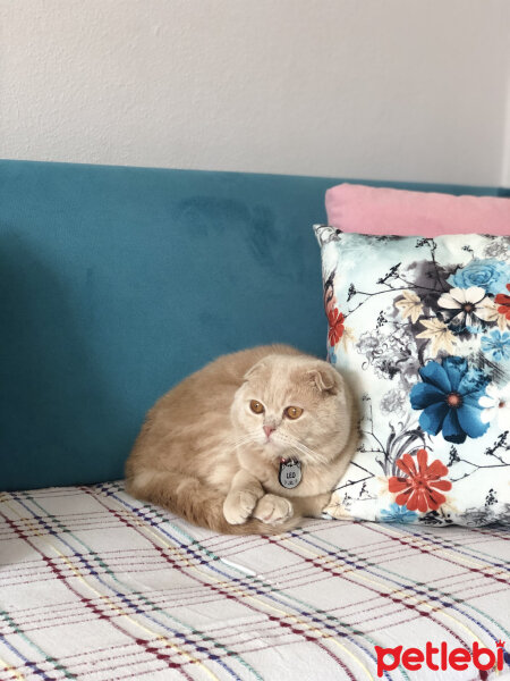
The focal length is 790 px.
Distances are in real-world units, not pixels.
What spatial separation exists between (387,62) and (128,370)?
1.13 m

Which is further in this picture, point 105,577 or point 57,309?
point 57,309

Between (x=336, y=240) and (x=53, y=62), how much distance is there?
0.69 m

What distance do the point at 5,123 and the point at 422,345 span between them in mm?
920

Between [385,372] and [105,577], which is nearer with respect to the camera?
[105,577]

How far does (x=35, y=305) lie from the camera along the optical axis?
139cm

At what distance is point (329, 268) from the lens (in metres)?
1.39

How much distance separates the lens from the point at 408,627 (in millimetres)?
937

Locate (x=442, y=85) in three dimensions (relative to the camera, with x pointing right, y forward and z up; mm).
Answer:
(519, 2176, 703)

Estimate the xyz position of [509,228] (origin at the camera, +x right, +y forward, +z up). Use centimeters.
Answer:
(51, 157, 22)

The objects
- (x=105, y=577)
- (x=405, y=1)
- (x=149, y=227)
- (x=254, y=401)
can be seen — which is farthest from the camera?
(x=405, y=1)

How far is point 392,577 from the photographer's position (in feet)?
3.53

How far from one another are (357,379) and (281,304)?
35cm

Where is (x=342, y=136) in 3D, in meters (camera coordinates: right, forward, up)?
(0.23, 2.03, 0.52)

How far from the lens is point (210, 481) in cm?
130

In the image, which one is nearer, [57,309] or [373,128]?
[57,309]

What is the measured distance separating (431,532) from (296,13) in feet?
4.13

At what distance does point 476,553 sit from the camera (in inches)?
45.9

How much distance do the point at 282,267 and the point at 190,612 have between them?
2.73ft

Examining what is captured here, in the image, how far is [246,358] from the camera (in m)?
1.45

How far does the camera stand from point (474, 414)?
3.99 feet

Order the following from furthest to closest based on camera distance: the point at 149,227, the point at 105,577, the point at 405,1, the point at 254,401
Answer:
the point at 405,1
the point at 149,227
the point at 254,401
the point at 105,577

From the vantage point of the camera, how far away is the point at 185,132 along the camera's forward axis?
1759 mm
